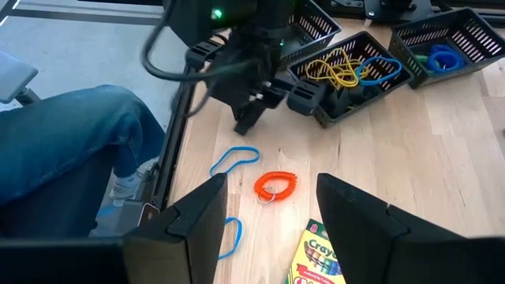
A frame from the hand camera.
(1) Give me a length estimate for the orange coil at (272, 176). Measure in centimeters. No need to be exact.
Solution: 6 centimeters
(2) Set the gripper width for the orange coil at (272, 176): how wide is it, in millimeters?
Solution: 39 millimeters
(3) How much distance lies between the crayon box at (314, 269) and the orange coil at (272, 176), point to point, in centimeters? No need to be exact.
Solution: 13 centimeters
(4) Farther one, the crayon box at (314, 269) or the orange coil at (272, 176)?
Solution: The orange coil
